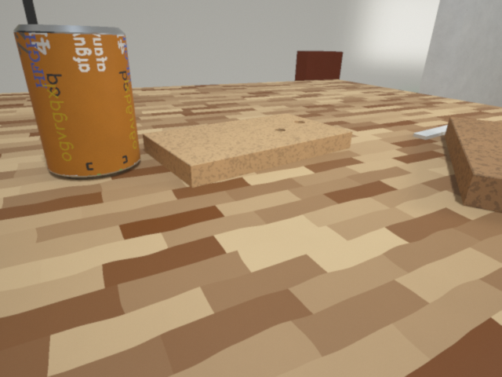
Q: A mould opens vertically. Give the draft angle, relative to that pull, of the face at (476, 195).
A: around 0 deg
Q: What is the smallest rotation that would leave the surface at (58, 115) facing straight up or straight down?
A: around 90 deg
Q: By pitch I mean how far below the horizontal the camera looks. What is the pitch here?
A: around 25 deg
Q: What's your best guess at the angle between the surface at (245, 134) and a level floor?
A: around 0 deg
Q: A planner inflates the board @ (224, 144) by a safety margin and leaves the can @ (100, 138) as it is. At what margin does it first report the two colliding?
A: around 1 centimetre
